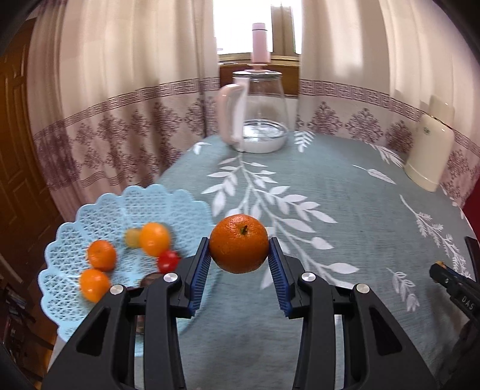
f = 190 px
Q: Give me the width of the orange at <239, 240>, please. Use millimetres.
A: 37
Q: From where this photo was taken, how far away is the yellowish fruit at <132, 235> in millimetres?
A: 201
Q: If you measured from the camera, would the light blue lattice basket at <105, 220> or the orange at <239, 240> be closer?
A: orange
